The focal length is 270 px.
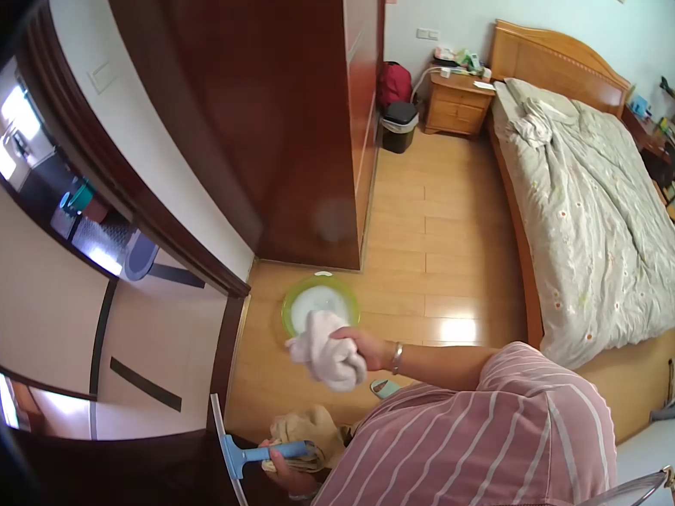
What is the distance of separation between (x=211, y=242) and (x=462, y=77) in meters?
1.85

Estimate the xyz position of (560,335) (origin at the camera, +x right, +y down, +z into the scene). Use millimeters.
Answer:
(836, 332, 712)

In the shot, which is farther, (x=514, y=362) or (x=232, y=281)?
(x=232, y=281)

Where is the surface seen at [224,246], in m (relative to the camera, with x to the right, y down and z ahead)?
(-0.488, -0.026, 1.079)

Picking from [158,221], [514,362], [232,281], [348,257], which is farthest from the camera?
[348,257]

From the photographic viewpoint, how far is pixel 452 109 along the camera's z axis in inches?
61.26

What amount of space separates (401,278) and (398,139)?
39.26 inches

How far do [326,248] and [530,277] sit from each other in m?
1.01

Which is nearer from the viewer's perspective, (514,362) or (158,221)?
(514,362)

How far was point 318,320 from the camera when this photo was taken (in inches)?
19.04

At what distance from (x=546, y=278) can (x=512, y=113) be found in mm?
1101

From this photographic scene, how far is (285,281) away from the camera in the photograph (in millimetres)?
1351

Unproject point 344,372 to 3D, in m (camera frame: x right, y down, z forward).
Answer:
(0.007, 0.204, 0.420)

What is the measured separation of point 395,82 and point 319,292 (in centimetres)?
161.4

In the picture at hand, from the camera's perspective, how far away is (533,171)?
984 millimetres

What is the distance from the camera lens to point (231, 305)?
1.37m

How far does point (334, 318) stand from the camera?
48.2cm

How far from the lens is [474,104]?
4.801ft

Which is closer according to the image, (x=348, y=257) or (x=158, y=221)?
(x=158, y=221)

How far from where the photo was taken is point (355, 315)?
48.43 inches

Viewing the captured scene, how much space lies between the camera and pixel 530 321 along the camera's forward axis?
936 millimetres

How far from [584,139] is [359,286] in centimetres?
173.3

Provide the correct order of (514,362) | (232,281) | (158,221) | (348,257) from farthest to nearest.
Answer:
(348,257) → (232,281) → (158,221) → (514,362)
